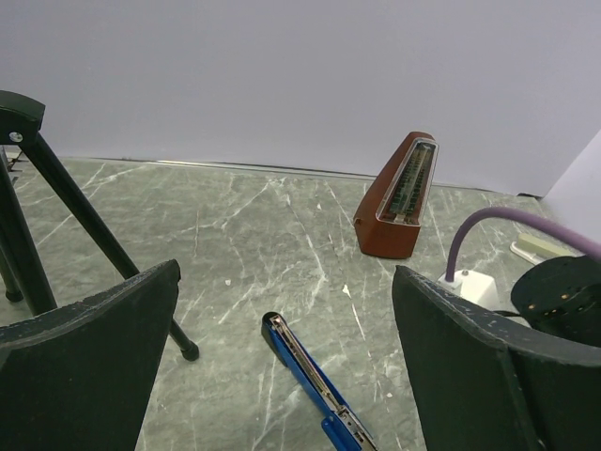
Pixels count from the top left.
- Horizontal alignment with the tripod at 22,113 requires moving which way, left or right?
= left
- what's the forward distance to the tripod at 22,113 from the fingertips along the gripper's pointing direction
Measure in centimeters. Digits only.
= 8.8
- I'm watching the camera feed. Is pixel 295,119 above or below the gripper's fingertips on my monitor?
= above
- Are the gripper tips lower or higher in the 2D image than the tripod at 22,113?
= lower
